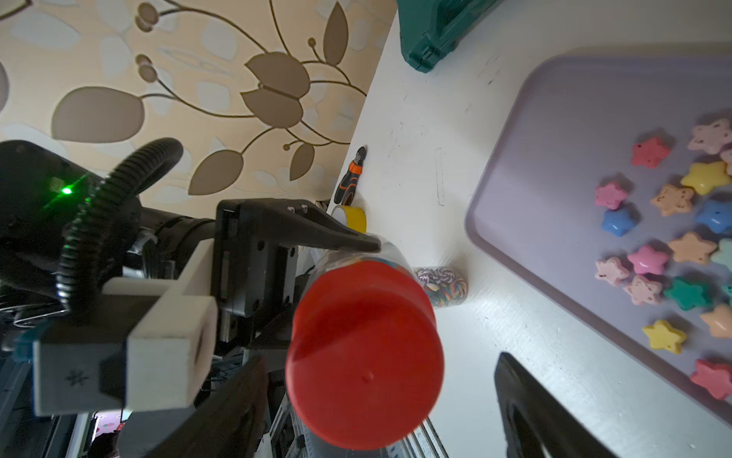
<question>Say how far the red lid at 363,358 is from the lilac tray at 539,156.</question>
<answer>About 29.5 cm</answer>
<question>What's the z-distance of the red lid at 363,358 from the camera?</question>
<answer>About 10.0 cm</answer>
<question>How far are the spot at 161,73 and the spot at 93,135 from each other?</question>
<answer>About 17.8 cm</answer>
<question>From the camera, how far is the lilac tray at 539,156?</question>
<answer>About 28.4 cm</answer>
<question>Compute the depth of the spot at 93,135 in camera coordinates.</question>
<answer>About 52.7 cm</answer>
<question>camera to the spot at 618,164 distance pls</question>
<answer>About 22.9 cm</answer>
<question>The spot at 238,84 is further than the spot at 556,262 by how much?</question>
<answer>About 29.7 cm</answer>
